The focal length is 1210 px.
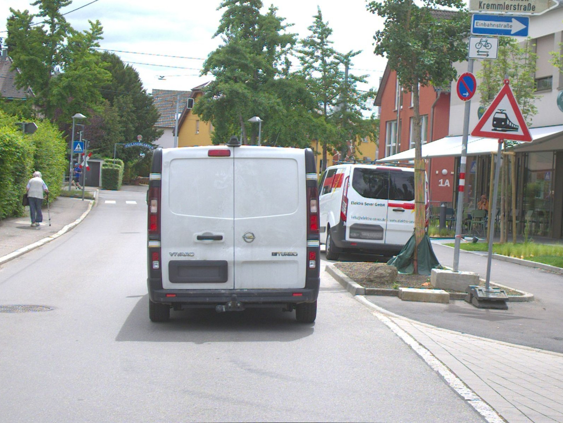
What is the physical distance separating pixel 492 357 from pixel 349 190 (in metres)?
12.3

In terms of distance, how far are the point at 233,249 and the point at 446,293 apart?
15.6 ft

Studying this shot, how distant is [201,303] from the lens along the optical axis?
1218 cm

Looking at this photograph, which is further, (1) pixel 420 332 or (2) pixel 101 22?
(2) pixel 101 22

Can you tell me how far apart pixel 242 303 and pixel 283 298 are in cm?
42

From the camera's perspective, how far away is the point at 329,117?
248 ft

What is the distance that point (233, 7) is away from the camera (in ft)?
217

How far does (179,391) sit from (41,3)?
189 ft

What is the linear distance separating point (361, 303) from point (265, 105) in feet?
160

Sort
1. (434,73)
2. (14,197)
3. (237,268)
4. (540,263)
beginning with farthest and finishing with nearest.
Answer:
(14,197)
(540,263)
(434,73)
(237,268)

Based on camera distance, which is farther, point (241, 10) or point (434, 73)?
point (241, 10)

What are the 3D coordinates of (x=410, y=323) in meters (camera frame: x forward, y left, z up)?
(13.75, -1.47, -1.27)

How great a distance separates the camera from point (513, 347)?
493 inches

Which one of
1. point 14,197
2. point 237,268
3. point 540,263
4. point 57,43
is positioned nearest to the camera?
point 237,268

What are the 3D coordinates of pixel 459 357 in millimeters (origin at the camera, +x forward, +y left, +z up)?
(11211, -1654, -1344)

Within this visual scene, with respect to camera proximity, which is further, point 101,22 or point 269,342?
point 101,22

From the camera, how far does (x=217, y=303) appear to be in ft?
40.0

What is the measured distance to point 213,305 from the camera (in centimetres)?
1221

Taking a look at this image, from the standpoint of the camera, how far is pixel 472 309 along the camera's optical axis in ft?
50.8

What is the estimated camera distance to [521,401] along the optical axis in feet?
29.6

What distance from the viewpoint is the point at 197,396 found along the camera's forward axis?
8.93 m

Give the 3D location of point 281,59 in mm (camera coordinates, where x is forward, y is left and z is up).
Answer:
(66001, -3, 8263)

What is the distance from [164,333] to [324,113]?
5566cm
